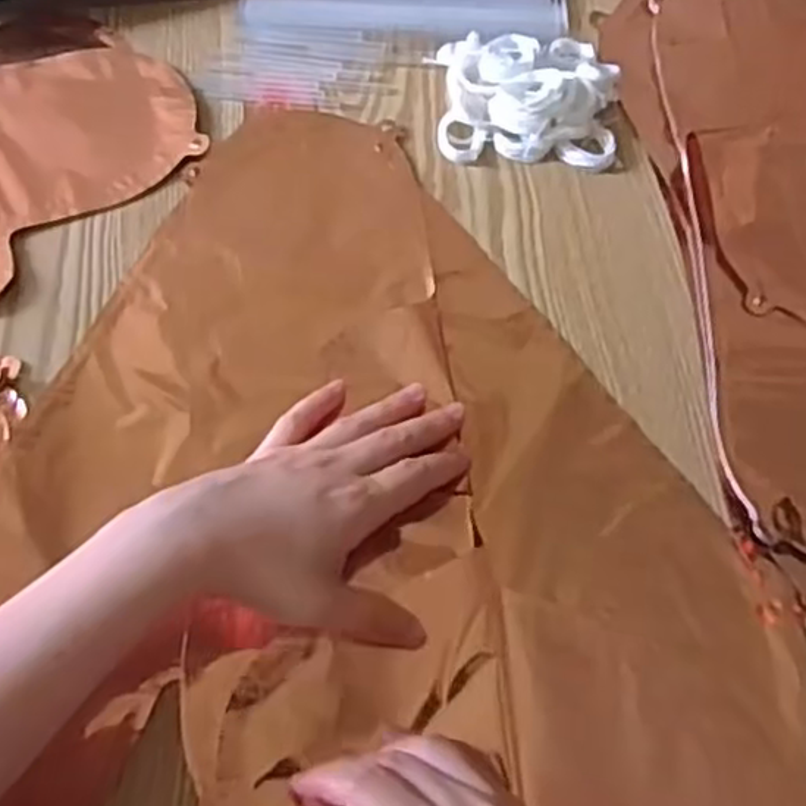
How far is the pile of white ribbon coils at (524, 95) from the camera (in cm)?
54.4
